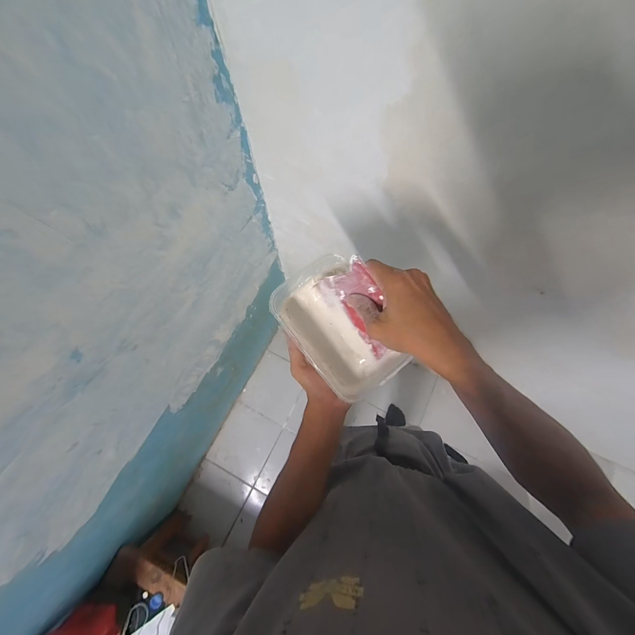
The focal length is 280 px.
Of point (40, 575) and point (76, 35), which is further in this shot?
point (40, 575)

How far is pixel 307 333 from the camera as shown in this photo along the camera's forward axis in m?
0.398

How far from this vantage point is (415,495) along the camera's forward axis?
1.284 feet

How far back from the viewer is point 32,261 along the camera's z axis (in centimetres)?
32.5

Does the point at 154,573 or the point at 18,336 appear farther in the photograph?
the point at 154,573

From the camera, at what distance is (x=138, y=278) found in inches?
19.18

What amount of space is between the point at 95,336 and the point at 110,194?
23.0cm

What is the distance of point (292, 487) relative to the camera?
1.237 ft

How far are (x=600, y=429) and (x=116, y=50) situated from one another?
2.371 meters

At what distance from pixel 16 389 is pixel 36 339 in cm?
7.7

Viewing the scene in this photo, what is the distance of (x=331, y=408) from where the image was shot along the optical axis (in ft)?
1.263

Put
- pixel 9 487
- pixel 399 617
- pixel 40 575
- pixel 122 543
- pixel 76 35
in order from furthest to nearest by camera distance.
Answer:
1. pixel 122 543
2. pixel 40 575
3. pixel 9 487
4. pixel 76 35
5. pixel 399 617

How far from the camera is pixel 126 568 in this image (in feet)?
3.060

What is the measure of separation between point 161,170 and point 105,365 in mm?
355

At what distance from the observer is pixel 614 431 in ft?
4.901

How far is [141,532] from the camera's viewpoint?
0.990m

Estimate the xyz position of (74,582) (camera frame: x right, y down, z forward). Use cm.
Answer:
(-65.9, 71.6, 76.8)

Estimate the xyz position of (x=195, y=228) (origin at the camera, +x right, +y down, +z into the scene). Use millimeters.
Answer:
(-243, -177, 562)

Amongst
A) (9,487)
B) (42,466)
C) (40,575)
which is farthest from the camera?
(40,575)

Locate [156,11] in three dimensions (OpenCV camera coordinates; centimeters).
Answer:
(-18.4, -35.0, 32.1)

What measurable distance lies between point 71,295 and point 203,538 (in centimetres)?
136.6

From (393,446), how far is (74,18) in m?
0.713
